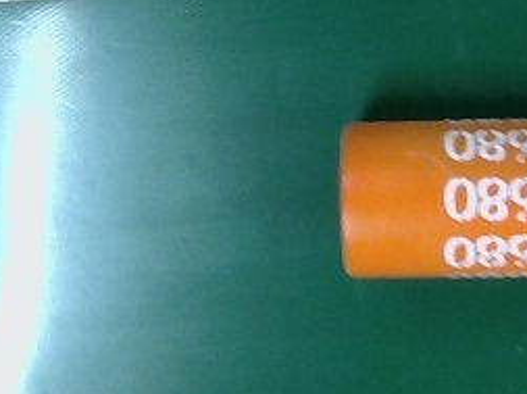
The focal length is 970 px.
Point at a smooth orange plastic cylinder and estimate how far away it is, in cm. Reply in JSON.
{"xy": [442, 199], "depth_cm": 27.4}
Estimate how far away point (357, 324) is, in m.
0.320
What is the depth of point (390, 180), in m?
0.276
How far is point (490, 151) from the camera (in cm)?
27.9
